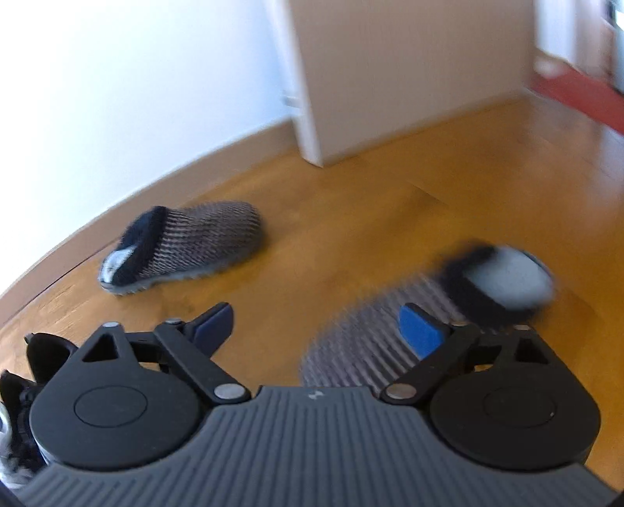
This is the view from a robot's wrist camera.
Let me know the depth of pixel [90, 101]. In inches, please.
about 8.9 inches
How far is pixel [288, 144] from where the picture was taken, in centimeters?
about 37.6 centimeters
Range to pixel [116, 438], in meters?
about 0.040 meters
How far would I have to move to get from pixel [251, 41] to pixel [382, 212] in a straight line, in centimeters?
about 25.6 centimeters
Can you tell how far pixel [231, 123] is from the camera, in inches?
about 13.0 inches
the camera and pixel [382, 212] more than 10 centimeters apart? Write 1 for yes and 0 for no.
1
